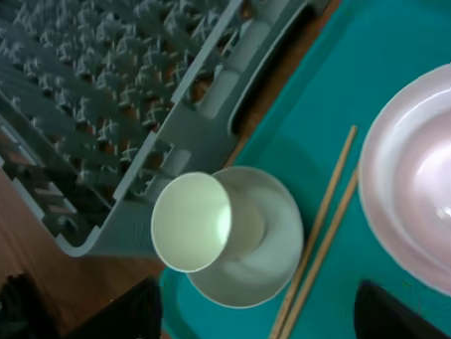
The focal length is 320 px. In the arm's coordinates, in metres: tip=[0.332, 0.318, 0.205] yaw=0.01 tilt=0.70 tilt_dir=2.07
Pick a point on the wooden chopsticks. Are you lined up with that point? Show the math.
Wooden chopsticks: pixel (324, 239)
Where the gripper would land if it went straight down: (344, 256)
Error right in the picture ≈ -0.017 m
Error up in the picture ≈ 0.015 m
Picture right, in the arm's axes = (cos(yaw), sin(yaw)) = (cos(0.01), sin(0.01)) = (1.000, 0.010)
Picture up, in the arm's axes = (-sin(yaw), cos(yaw)) = (-0.010, 1.000)
Move = error right × picture right + error up × picture up = -0.017 × (1.000, 0.010) + 0.015 × (-0.010, 1.000) = (-0.017, 0.015) m
Target = tip + move = (0.332, 0.318) + (-0.017, 0.015) = (0.315, 0.333) m
Length of the move = √((-0.017)² + 0.015²) = 0.023 m
Lined up (within 0.02 m)? 0.023 ≥ 0.02, so no
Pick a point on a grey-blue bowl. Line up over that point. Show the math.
Grey-blue bowl: pixel (269, 263)
Where the gripper would land if it went straight down: (344, 256)
Error right in the picture ≈ -0.069 m
Error up in the picture ≈ -0.008 m
Picture right, in the arm's axes = (cos(yaw), sin(yaw)) = (cos(0.01), sin(0.01)) = (1.000, 0.010)
Picture up, in the arm's axes = (-sin(yaw), cos(yaw)) = (-0.010, 1.000)
Move = error right × picture right + error up × picture up = -0.069 × (1.000, 0.010) + (-0.008) × (-0.010, 1.000) = (-0.069, -0.009) m
Target = tip + move = (0.332, 0.318) + (-0.069, -0.009) = (0.263, 0.309) m
Length of the move = √((-0.069)² + (-0.009)²) = 0.070 m
Lined up to begin with (within 0.02 m)? 0.070 ≥ 0.02, so no
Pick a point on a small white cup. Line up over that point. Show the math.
Small white cup: pixel (192, 221)
Where the gripper would land if it went straight down: (344, 256)
Error right in the picture ≈ -0.105 m
Error up in the picture ≈ 0.029 m
Picture right, in the arm's axes = (cos(yaw), sin(yaw)) = (cos(0.01), sin(0.01)) = (1.000, 0.010)
Picture up, in the arm's axes = (-sin(yaw), cos(yaw)) = (-0.010, 1.000)
Move = error right × picture right + error up × picture up = -0.105 × (1.000, 0.010) + 0.029 × (-0.010, 1.000) = (-0.105, 0.028) m
Target = tip + move = (0.332, 0.318) + (-0.105, 0.028) = (0.227, 0.346) m
Length of the move = √((-0.105)² + 0.028²) = 0.109 m
Lined up to begin with (within 0.02 m)? 0.109 ≥ 0.02, so no
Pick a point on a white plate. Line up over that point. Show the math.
White plate: pixel (383, 244)
Where the gripper would land if it went straight down: (344, 256)
Error right in the picture ≈ 0.034 m
Error up in the picture ≈ 0.012 m
Picture right, in the arm's axes = (cos(yaw), sin(yaw)) = (cos(0.01), sin(0.01)) = (1.000, 0.010)
Picture up, in the arm's axes = (-sin(yaw), cos(yaw)) = (-0.010, 1.000)
Move = error right × picture right + error up × picture up = 0.034 × (1.000, 0.010) + 0.012 × (-0.010, 1.000) = (0.034, 0.012) m
Target = tip + move = (0.332, 0.318) + (0.034, 0.012) = (0.366, 0.330) m
Length of the move = √(0.034² + 0.012²) = 0.036 m
Lined up to begin with (within 0.02 m)? 0.036 ≥ 0.02, so no
